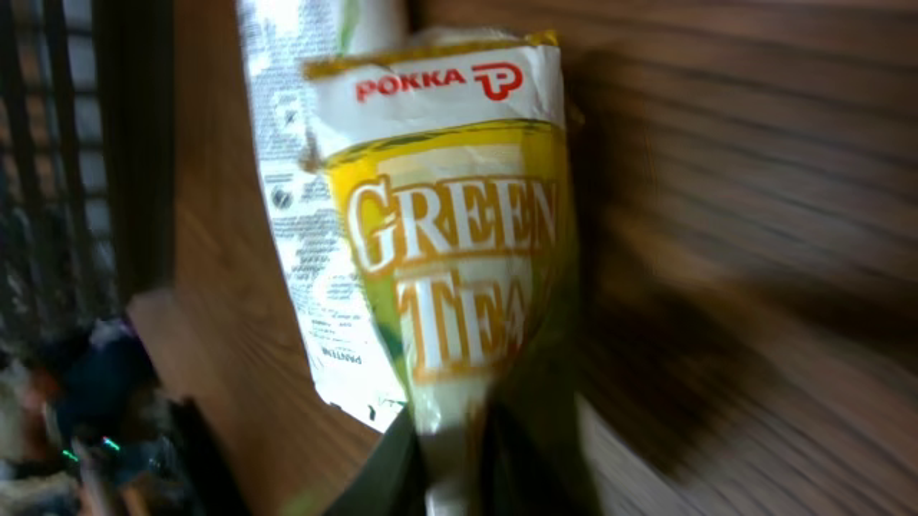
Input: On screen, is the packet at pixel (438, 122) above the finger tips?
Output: Yes.
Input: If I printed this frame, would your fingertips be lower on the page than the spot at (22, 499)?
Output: No.
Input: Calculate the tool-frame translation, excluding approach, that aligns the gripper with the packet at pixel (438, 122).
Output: Move the gripper 3 mm left and 58 mm up.
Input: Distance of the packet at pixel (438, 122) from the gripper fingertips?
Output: Around 60 mm, I'd say.
